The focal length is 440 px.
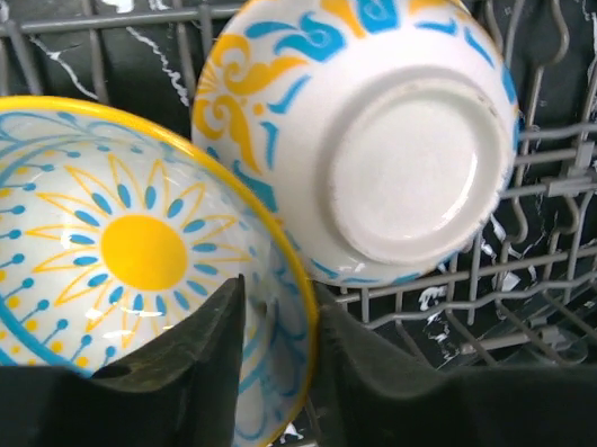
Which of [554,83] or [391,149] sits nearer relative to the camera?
[391,149]

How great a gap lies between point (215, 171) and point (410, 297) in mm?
156

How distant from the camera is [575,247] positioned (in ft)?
0.793

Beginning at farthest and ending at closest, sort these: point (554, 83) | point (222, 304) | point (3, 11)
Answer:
1. point (554, 83)
2. point (3, 11)
3. point (222, 304)

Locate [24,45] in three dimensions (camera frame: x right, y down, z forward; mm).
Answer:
(-91, -59, 143)

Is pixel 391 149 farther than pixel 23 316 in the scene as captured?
No

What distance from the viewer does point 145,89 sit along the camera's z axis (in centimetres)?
15.8

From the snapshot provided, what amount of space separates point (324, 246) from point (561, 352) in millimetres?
223

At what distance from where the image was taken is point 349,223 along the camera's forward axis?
127mm

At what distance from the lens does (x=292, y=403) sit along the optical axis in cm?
12.8

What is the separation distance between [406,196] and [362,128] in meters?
0.025

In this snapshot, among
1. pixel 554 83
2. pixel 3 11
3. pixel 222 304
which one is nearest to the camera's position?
pixel 222 304

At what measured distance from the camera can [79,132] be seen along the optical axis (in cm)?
11.5

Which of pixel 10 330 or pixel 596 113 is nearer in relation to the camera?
pixel 10 330

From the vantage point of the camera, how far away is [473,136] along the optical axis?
0.127 metres

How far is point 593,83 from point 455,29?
0.118 m

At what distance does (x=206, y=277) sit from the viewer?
0.156 m

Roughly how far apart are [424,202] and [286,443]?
19.2cm

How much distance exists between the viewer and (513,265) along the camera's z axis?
0.238 meters

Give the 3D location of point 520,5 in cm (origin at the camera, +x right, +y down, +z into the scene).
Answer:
(8.6, -8.5, 17.5)

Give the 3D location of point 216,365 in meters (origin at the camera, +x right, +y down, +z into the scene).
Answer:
(-0.017, 0.029, 0.089)

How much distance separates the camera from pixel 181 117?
0.165 metres

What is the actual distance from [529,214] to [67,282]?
214mm
